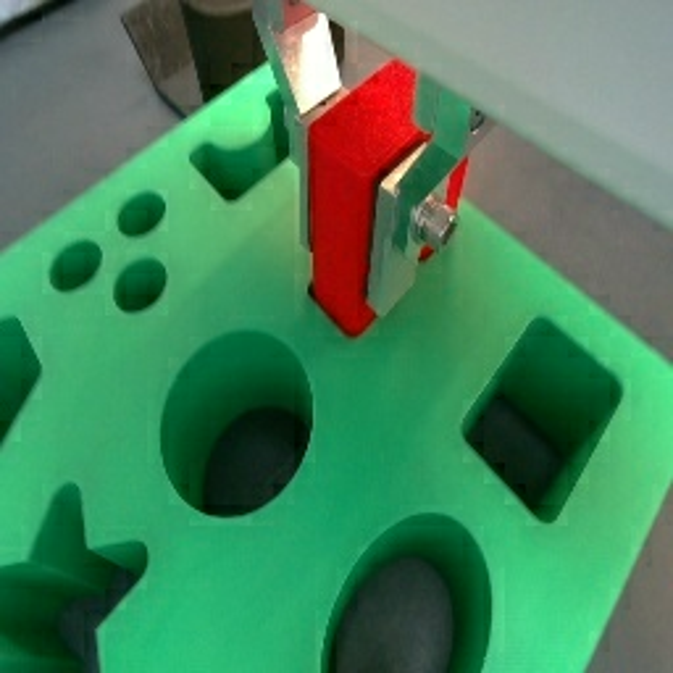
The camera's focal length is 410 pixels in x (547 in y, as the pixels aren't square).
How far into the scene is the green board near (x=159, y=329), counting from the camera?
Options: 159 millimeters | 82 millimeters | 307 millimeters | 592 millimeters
159 millimeters
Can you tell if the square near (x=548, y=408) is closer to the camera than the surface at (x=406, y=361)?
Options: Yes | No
No
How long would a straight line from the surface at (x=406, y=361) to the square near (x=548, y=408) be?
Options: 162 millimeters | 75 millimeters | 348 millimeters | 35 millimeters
75 millimeters
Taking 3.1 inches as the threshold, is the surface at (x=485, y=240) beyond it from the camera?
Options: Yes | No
Yes
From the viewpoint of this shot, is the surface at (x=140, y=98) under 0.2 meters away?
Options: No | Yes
No
